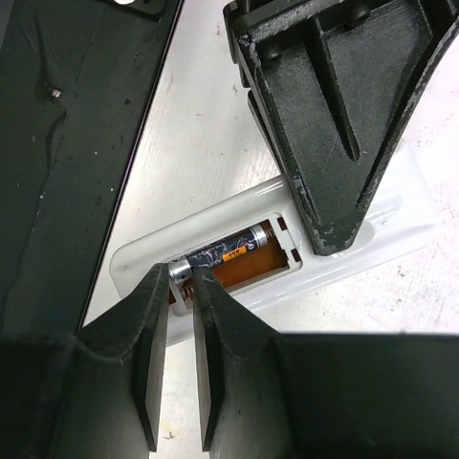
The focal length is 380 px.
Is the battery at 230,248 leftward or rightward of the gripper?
Right, judging by the image.
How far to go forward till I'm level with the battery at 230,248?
Roughly 8 mm.
